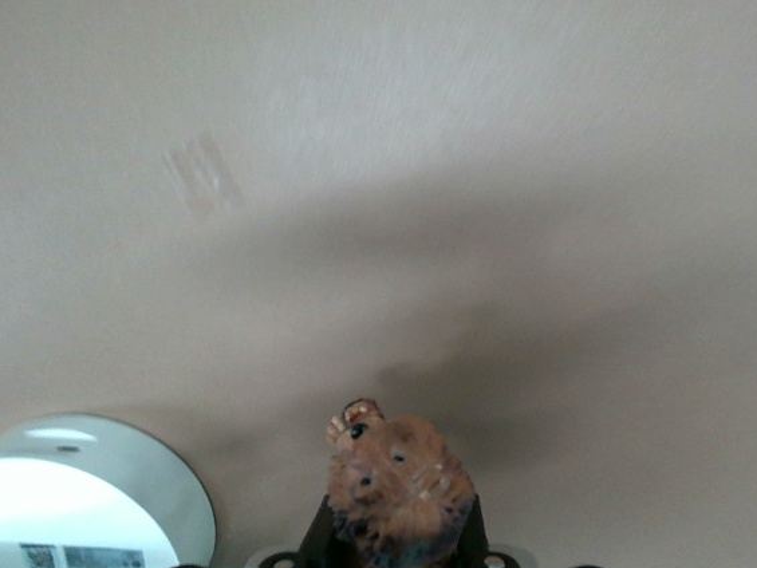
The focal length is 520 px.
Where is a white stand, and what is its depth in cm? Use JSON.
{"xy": [94, 489], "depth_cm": 21.3}
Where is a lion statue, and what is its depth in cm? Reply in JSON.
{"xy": [398, 503], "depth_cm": 13.1}
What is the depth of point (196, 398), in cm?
23.9
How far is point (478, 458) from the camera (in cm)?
25.0
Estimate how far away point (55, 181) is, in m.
0.21
